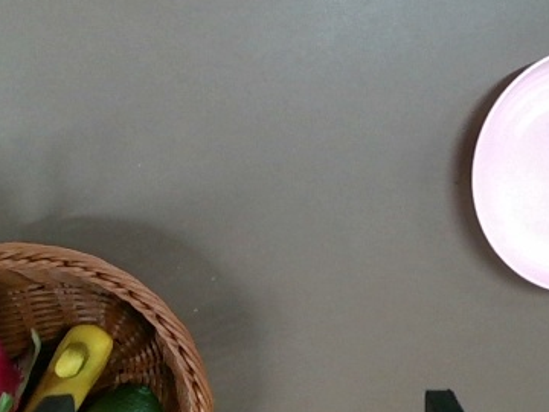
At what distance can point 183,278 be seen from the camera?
1.530 feet

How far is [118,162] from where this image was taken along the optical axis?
448 mm

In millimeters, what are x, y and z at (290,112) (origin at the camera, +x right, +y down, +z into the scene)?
(12, -72, 452)

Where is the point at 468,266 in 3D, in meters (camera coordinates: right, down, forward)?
(0.160, 0.049, 0.482)

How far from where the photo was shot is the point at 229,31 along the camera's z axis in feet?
1.440

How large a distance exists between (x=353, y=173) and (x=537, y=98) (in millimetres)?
157

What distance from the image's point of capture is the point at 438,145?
46.4 cm

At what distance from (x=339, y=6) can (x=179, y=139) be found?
15.8 cm

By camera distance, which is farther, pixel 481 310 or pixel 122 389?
pixel 481 310

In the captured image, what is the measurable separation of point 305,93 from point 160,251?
0.541 feet

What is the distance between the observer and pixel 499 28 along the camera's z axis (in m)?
0.453

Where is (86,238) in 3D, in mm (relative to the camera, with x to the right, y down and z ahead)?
(-144, 25, 456)

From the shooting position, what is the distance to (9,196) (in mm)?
446

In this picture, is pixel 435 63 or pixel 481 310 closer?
pixel 435 63

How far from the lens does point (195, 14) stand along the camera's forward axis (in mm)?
435

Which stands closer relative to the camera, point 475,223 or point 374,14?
point 374,14

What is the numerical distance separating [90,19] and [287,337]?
28.8 centimetres

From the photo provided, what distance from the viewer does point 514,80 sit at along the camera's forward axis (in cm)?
46.0

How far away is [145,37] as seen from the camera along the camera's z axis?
436mm

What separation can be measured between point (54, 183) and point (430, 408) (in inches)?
14.68

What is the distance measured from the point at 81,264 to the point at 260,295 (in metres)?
0.144
